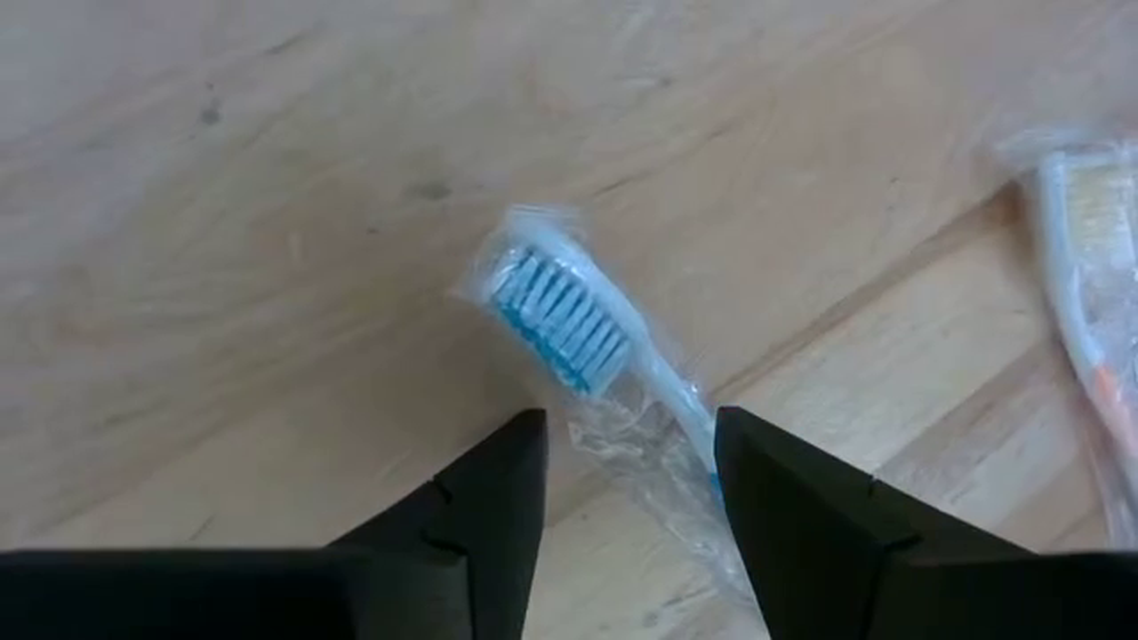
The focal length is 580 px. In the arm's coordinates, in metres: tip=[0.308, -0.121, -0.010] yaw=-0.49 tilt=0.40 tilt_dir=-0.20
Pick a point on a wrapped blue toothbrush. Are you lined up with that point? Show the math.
Wrapped blue toothbrush: pixel (568, 324)
Spot straight below the gripper: (626, 426)
Gap right in the picture ≈ -0.013 m
Gap up in the picture ≈ 0.022 m
Picture right, in the arm's axes = (cos(yaw), sin(yaw)) = (cos(-0.49), sin(-0.49)) = (0.882, -0.471)
Picture up, in the arm's axes = (-sin(yaw), cos(yaw)) = (0.471, 0.882)
Move = gap right * picture right + gap up * picture up = -0.013 * (0.882, -0.471) + 0.022 * (0.471, 0.882) = (-0.001, 0.026) m
Goal = tip + move = (0.308, -0.121) + (-0.001, 0.026) = (0.307, -0.095) m
Distance to move = sqrt((-0.001)^2 + 0.026^2) = 0.026 m
Lined up (within 0.02 m)? 0.026 >= 0.02, so no
